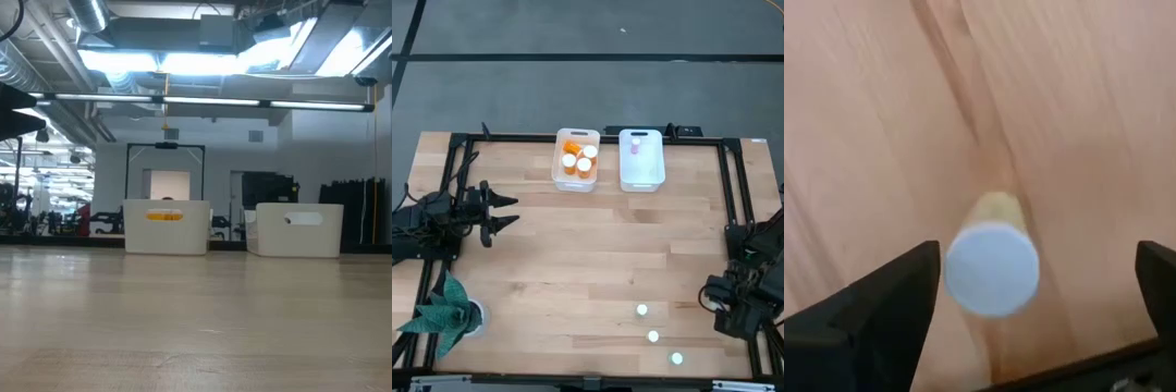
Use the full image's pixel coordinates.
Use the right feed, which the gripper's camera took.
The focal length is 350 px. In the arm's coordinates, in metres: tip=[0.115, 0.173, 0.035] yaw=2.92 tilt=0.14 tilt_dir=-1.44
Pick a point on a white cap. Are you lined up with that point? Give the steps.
White cap: pixel (993, 267)
Where the gripper would land: (1045, 216)
Offset right in the picture ≈ -0.016 m
Offset up in the picture ≈ 0.003 m
Picture right, in the arm's axes = (cos(yaw), sin(yaw)) = (cos(2.92), sin(2.92)) = (-0.976, 0.220)
Picture up, in the arm's axes = (-sin(yaw), cos(yaw)) = (-0.220, -0.976)
Move = offset right × picture right + offset up × picture up = -0.016 × (-0.976, 0.220) + 0.003 × (-0.220, -0.976) = (0.015, -0.006) m
Target = tip + move = (0.115, 0.173) + (0.015, -0.006) = (0.130, 0.167) m
Length of the move = √(0.015² + (-0.006)²) = 0.016 m
Lined up (within 0.02 m)? 0.016 < 0.02, so yes
